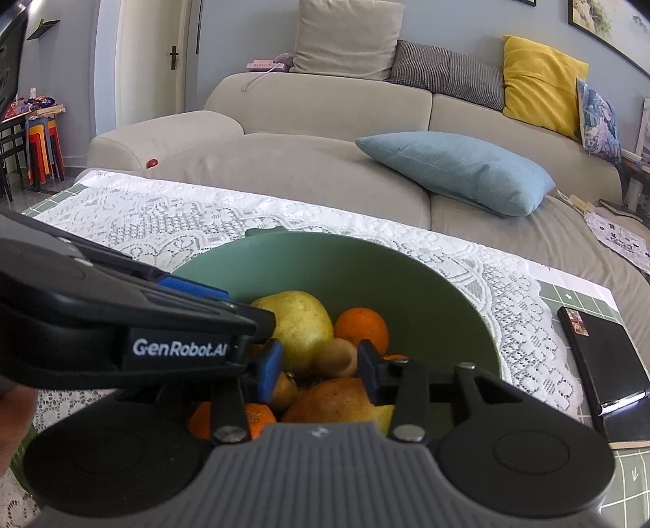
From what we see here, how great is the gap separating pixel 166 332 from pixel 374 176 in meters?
0.648

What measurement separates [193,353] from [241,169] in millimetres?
623

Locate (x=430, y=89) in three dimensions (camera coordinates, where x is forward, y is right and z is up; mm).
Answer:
(997, 437, 734)

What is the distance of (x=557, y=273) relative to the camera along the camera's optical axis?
404 mm

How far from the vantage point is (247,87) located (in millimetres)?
1122

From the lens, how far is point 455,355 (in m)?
0.170

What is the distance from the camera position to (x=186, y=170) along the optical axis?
640 millimetres

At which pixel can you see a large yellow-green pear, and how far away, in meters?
(301, 321), 0.186 meters

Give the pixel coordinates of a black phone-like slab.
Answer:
[601,358]

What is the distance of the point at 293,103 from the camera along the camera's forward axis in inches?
43.25

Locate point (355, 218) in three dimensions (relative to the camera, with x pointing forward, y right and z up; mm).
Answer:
(468, 55, 86)

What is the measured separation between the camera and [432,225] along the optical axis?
561mm

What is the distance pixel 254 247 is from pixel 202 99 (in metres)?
1.613

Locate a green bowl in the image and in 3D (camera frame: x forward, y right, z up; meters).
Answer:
(427, 293), at (0.203, 0.074, -0.013)

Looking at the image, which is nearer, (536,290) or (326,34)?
(536,290)

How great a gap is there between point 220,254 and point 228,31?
63.80 inches

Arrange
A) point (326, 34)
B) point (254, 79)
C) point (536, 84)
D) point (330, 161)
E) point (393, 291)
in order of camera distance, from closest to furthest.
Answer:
point (393, 291) < point (330, 161) < point (536, 84) < point (326, 34) < point (254, 79)

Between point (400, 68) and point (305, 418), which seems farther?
point (400, 68)

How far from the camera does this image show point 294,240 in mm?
228

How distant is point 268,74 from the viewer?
1.121 metres
